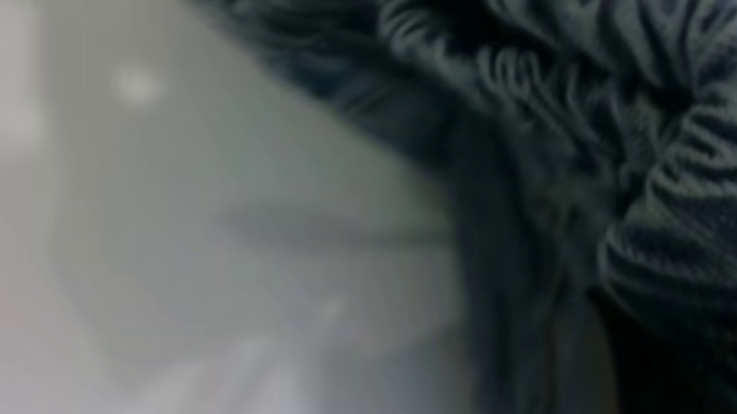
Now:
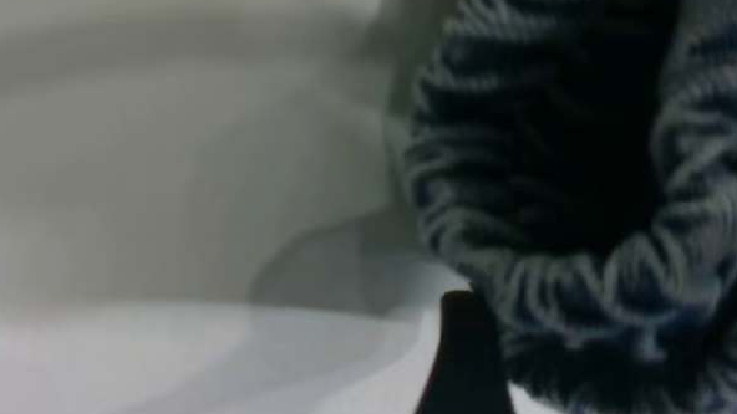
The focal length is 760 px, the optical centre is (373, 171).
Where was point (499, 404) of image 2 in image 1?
on the gripper
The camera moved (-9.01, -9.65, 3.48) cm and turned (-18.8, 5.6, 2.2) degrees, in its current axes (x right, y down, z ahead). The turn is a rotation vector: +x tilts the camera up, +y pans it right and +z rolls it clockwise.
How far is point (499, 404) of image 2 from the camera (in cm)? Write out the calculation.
Match in image 1: it moves with the camera, so can't triangulate
Estimated depth ≈ 9.3 cm
